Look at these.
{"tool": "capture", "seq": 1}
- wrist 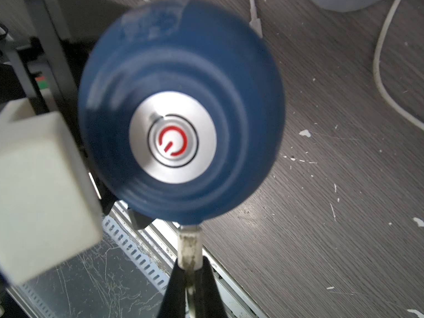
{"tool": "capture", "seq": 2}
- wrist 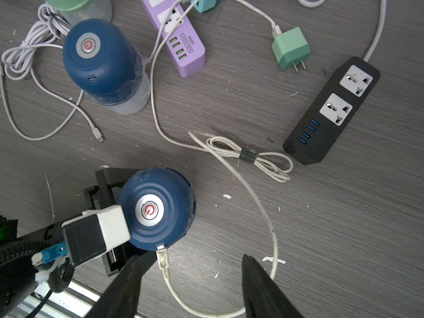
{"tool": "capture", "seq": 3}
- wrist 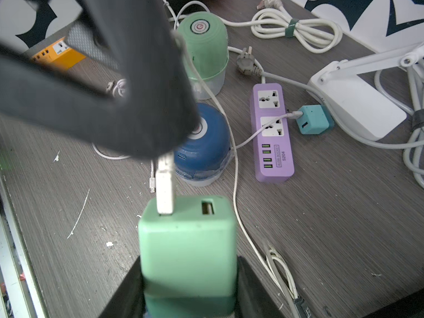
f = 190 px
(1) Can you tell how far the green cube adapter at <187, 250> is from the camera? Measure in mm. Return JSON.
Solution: {"estimate_mm": 69}
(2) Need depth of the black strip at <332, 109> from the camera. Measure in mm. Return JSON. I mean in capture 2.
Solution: {"estimate_mm": 284}
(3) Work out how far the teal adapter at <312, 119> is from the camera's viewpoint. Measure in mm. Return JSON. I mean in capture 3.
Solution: {"estimate_mm": 307}
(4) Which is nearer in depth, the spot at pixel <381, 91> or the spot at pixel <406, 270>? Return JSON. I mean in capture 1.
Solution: {"estimate": "spot at pixel <381, 91>"}
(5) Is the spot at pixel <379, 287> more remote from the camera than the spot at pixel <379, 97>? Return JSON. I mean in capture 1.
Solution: {"estimate": true}
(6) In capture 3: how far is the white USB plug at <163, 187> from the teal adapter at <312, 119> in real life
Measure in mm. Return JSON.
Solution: {"estimate_mm": 300}
